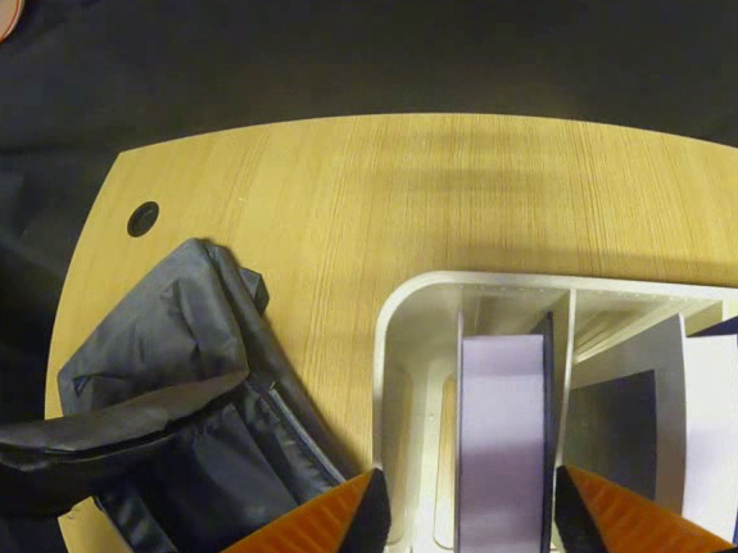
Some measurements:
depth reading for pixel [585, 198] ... 37.4 cm
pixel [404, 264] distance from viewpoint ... 39.4 cm
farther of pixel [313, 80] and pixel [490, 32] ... pixel [313, 80]
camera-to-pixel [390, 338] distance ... 19.9 cm
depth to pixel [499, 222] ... 38.7 cm
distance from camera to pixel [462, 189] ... 41.1 cm
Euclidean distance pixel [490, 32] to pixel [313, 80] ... 20.5 cm
